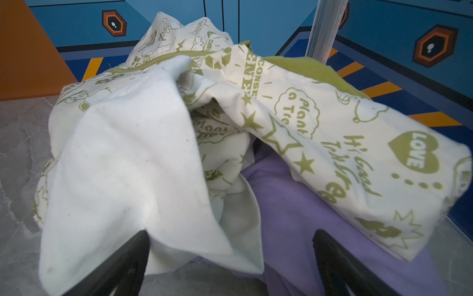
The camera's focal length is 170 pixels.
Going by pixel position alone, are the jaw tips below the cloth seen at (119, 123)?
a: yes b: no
a: yes
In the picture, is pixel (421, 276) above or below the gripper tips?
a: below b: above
a: below
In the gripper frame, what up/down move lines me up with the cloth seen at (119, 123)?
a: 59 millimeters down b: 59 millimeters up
b: 59 millimeters up
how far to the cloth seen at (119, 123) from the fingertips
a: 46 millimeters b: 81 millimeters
b: 81 millimeters
